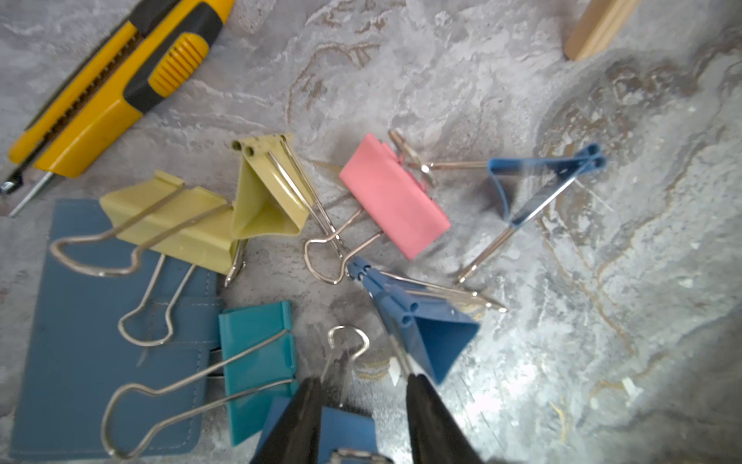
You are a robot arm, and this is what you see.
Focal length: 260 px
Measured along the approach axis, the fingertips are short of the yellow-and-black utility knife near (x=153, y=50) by 3.4 inches.
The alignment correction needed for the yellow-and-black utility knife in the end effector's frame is 4.0 inches to the left and 4.2 inches up.
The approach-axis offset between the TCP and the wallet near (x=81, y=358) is 0.6 inches.
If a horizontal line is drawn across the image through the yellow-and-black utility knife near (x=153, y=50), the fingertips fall below it.
